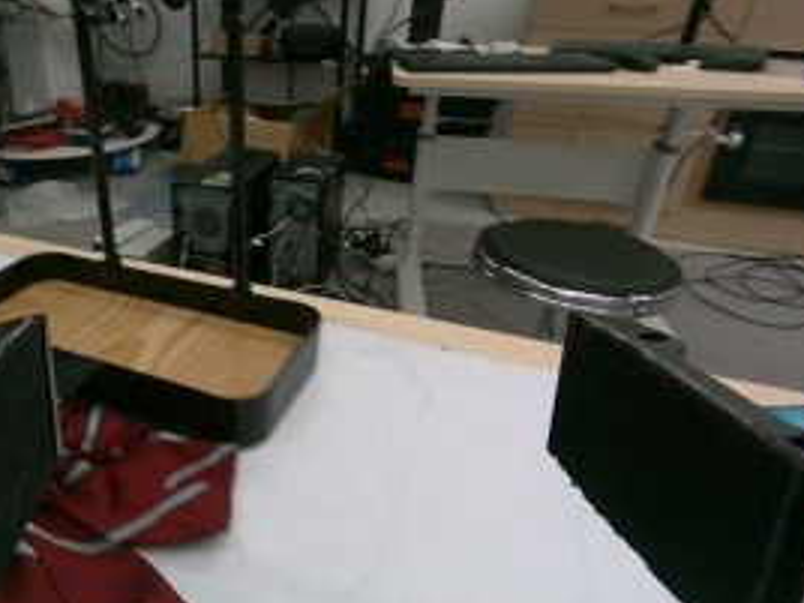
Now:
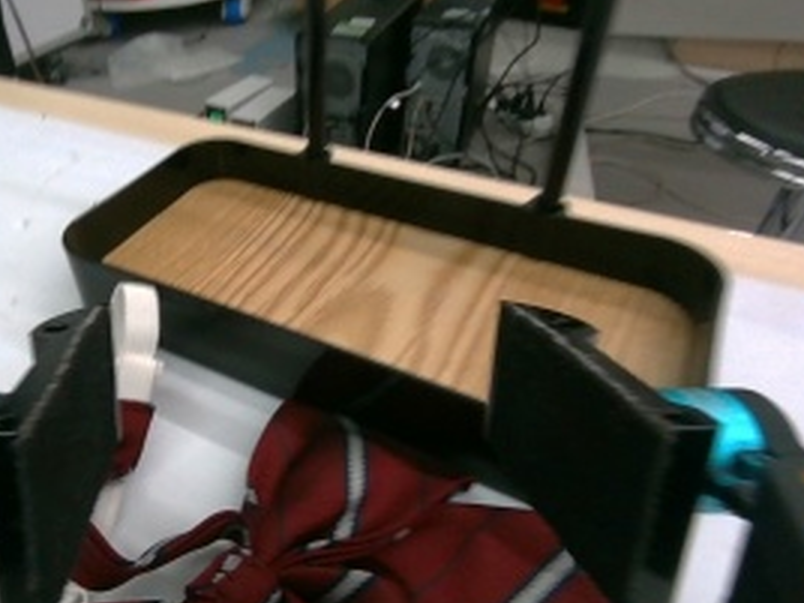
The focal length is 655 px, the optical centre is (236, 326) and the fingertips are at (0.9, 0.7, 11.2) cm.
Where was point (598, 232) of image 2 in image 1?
[268, 302]
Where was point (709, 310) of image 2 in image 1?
[308, 339]
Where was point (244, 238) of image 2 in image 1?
[61, 313]
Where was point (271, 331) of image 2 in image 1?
[70, 359]
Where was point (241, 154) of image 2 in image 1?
[64, 263]
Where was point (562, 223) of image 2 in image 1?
[250, 298]
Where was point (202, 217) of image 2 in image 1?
[36, 301]
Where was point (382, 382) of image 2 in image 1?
[129, 381]
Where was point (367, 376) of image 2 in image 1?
[119, 380]
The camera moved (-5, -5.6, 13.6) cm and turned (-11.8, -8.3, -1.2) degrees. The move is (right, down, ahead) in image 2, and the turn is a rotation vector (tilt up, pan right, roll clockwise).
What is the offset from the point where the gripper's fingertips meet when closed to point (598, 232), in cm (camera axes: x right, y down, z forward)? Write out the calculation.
Same point in image 1: (268, 302)
Lens distortion: small
With the camera's turn undone = (268, 302) rotated by (11.8, 8.3, 1.2) degrees = (369, 164)
Parallax in x = 369 − 598 = -229 px
Pixels from centre = 369 − 236 = 133 px
Depth = (focal length × move right − pixels from centre × move ahead) ÷ parallax = (655 × (-5) − 133 × 13.6) ÷ (-229) = (-3275 − 1808.8) ÷ (-229) = -5083.8 ÷ (-229) = 22.2 cm
Right of the camera = (x − centre x) × depth ÷ focal length = (598 − 236) × 22.2 ÷ 655 = 12.3 cm
Down from the camera = (y − centre y) × depth ÷ focal length = (232 − 326) × 22.2 ÷ 655 = -3.2 cm
From the fingertips = (right, down, depth) − fingertips = (12.3, -3.2, 22.2) − (0.9, 0.7, 11.2) = (11.4, -3.9, 11.0) cm
Would closing now pinch that exact spot? no
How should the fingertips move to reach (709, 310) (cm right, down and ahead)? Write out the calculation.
Same point in image 1: (308, 339)
Lens distortion: small
With the camera's turn undone = (308, 339) rotated by (11.8, 8.3, 1.2) degrees = (410, 204)
Parallax in x = 410 − 709 = -299 px
Pixels from centre = 410 − 236 = 174 px
Depth = (focal length × move right − pixels from centre × move ahead) ÷ parallax = (655 × (-5) − 174 × 13.6) ÷ (-299) = (-3275 − 2366.4) ÷ (-299) = -5641.4 ÷ (-299) = 18.9 cm
Right of the camera ≈ 13.8 cm
Down from the camera ≈ -0.5 cm
From the fingertips = (right, down, depth) − fingertips = (13.8, -0.5, 18.9) − (0.9, 0.7, 11.2) = (12.9, -1.2, 7.7) cm
Would closing now pinch that exact spot? no
